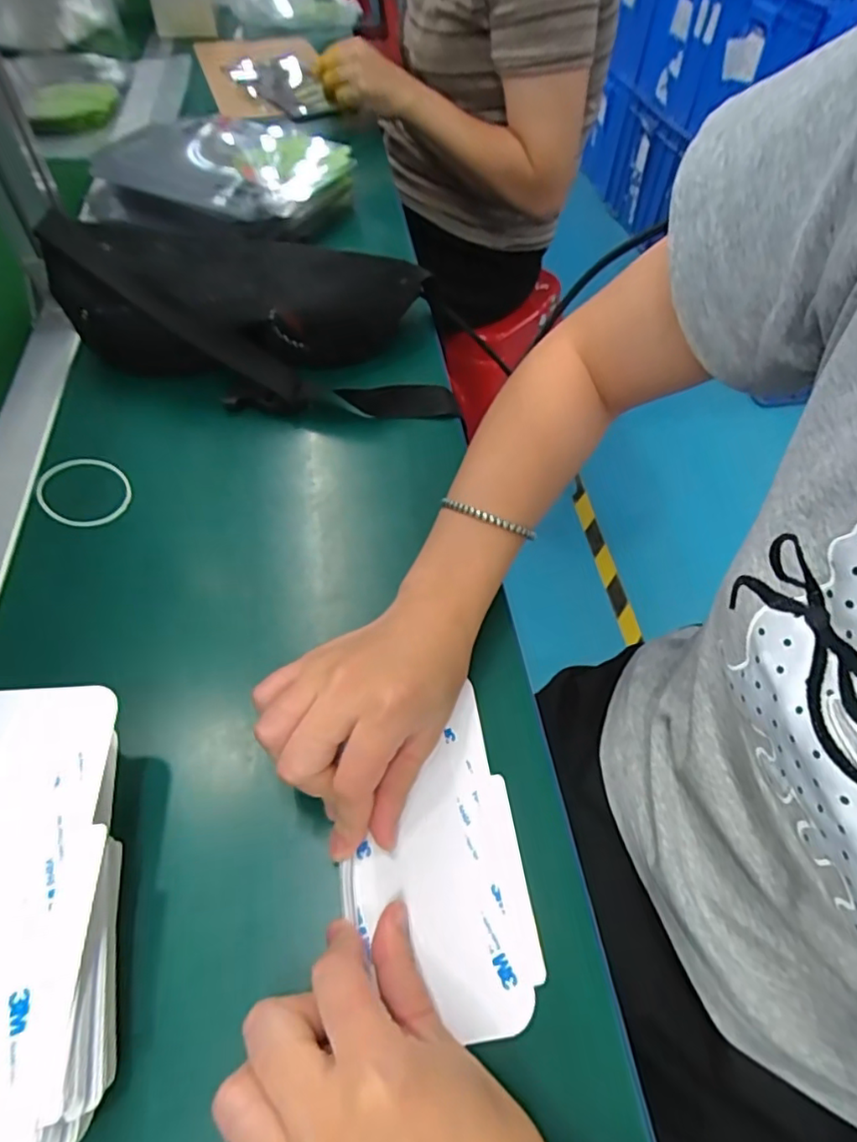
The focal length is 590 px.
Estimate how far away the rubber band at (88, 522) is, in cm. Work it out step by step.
Opposite edges: (34, 493), (133, 493)
True size ≈ 6.5 cm
Apparent size = 133 - 34 = 99 px
Depth = focal length * true size / apparent size = 590 * 6.5 / 99 = 38.7 cm
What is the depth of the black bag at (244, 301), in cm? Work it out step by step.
Opposite edges: (34, 230), (423, 291)
True size ≈ 30.9 cm
Apparent size = sqrt((423 - 34)^2 + (291 - 230)^2) = 394 px
Depth = focal length * true size / apparent size = 590 * 30.9 / 394 = 46.3 cm
